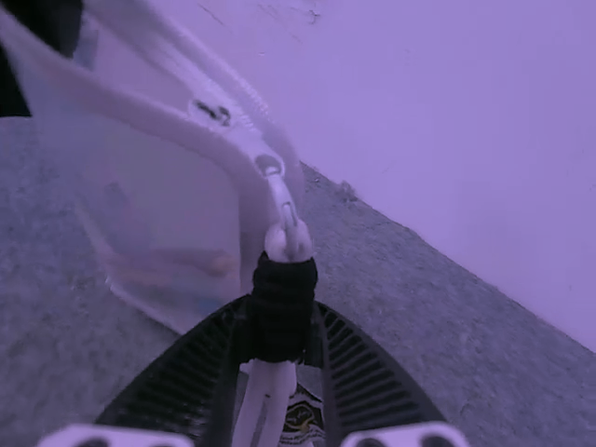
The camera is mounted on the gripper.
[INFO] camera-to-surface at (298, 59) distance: 0.577 m
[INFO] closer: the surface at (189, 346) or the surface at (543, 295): the surface at (189, 346)
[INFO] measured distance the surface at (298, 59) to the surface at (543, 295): 0.415 m
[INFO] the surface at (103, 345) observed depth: 0.280 m
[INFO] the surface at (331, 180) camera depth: 0.570 m
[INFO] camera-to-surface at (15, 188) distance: 0.393 m
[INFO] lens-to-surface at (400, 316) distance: 0.379 m
